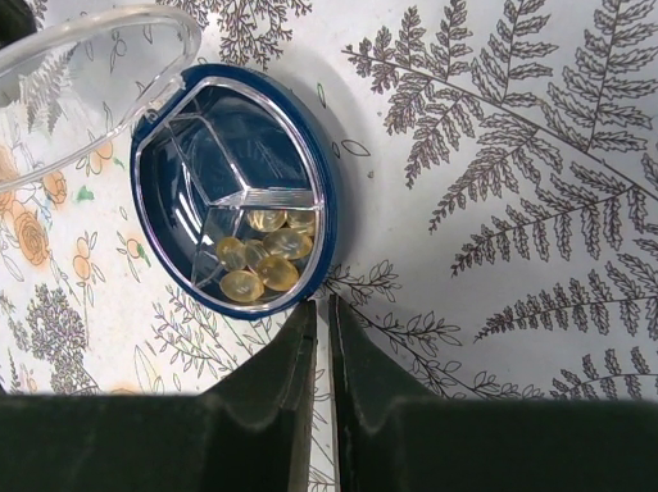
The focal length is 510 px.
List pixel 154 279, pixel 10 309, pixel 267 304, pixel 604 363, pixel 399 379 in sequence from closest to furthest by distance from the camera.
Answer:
pixel 399 379
pixel 604 363
pixel 267 304
pixel 154 279
pixel 10 309

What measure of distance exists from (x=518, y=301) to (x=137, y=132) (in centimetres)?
11.9

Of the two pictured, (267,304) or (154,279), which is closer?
(267,304)

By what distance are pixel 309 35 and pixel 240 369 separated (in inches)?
3.68

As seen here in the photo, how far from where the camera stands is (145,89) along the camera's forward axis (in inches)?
7.19

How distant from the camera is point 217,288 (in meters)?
0.155

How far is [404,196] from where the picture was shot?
0.133m

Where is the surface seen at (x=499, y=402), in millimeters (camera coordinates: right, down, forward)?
(12, 11, 35)

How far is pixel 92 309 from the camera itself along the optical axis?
0.748ft

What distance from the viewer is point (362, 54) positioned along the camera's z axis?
0.431ft

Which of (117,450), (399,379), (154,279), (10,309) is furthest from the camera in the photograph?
(10,309)

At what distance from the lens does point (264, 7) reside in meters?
0.145

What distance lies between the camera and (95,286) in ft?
0.732

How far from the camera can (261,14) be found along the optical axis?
0.146 m

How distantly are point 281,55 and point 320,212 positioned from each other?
49mm

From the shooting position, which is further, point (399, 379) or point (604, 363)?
point (604, 363)

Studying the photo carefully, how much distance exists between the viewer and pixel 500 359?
0.128m

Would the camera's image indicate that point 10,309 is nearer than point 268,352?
No

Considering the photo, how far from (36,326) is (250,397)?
0.762 feet

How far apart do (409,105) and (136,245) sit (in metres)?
0.127

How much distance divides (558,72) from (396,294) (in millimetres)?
68

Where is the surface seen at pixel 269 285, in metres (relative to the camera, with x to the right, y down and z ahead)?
(-0.017, 0.011, 0.145)

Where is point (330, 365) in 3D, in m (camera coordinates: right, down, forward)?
(0.000, 0.034, 0.143)
